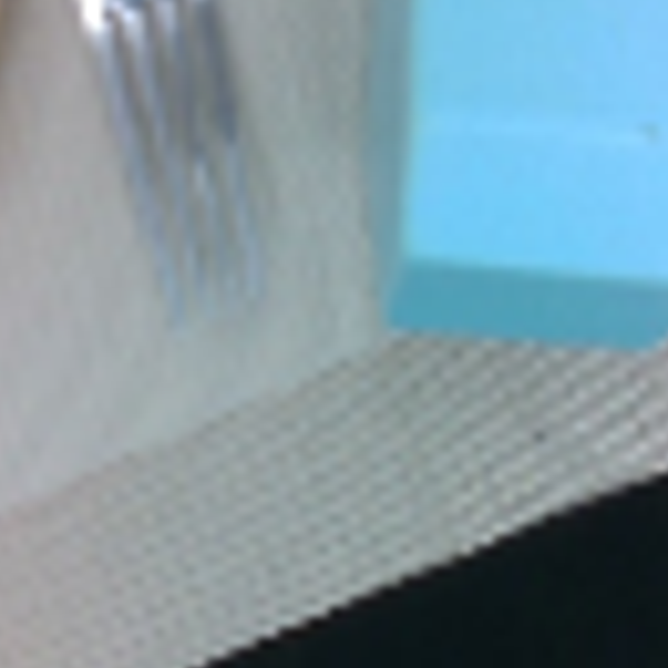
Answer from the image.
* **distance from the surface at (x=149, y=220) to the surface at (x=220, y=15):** 1.5 inches
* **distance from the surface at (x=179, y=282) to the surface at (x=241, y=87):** 1.4 inches
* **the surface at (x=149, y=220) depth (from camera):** 11.2 inches
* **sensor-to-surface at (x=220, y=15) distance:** 10.8 inches
